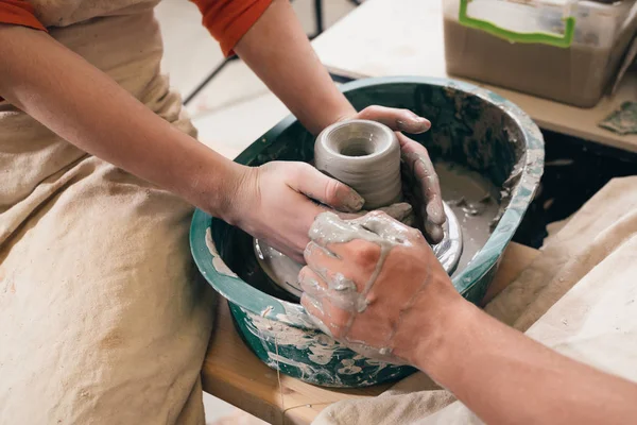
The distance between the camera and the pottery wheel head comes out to 43.5 inches.
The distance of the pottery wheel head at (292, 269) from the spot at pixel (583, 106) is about 23.3 inches.
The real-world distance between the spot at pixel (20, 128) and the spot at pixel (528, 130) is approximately 24.6 inches.
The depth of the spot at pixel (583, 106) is 55.8 inches.
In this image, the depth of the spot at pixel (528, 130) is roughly 45.1 inches.
